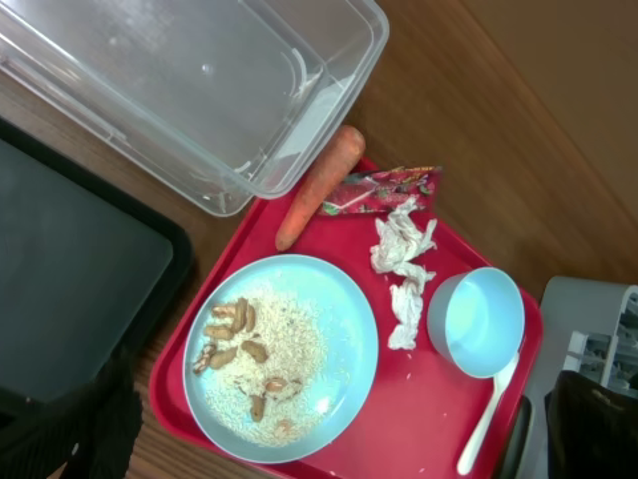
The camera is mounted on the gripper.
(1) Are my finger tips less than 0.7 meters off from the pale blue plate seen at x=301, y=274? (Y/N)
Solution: Y.
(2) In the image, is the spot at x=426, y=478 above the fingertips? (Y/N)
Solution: N.
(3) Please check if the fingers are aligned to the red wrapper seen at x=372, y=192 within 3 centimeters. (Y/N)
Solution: N.
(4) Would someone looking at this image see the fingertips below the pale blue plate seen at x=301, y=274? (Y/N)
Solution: Y.
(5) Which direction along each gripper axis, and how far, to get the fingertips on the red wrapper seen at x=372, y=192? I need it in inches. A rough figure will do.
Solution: Right: 1 inch / down: 3 inches / forward: 13 inches.
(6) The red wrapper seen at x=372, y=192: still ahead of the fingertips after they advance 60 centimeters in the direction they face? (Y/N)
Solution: N.
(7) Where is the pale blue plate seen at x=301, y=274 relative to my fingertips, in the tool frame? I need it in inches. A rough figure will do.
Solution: Left: 2 inches / down: 5 inches / forward: 11 inches.
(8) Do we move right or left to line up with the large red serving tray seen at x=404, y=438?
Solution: Right.
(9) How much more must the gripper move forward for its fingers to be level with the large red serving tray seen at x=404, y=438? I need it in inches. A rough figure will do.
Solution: ~10 inches.
